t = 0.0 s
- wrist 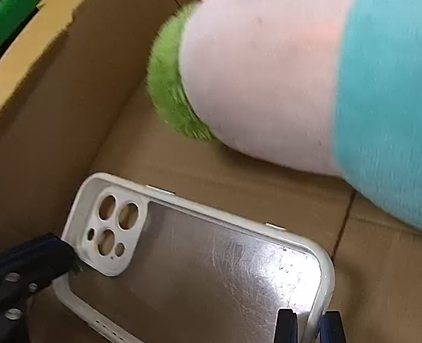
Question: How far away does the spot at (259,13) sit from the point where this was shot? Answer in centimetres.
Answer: 11.0 cm

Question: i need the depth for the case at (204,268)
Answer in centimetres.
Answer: 14.8 cm

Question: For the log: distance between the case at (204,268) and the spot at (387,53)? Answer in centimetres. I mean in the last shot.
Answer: 10.9 cm

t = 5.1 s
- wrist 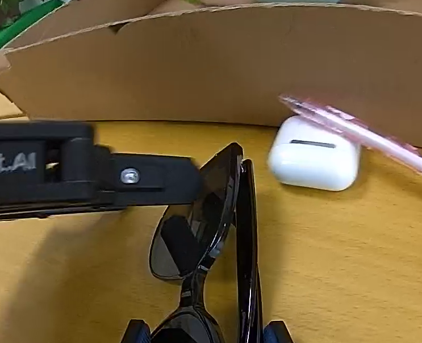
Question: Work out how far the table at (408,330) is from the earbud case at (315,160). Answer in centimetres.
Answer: 8.3 cm

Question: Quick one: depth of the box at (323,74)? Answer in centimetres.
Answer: 15.4 cm

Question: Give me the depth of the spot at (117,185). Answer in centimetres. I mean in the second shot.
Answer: 11.5 cm

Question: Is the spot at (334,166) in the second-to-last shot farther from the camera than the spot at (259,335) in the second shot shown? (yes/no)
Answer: yes

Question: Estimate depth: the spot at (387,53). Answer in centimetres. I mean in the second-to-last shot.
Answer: 8.3 cm

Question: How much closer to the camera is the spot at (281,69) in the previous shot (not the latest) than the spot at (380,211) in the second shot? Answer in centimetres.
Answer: 4.0 cm

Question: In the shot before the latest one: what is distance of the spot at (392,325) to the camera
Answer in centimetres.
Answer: 11.9 cm

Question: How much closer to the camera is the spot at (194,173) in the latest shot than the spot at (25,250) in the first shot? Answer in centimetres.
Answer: 2.9 cm

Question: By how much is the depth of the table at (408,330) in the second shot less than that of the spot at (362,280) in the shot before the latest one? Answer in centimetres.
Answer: 2.7 cm

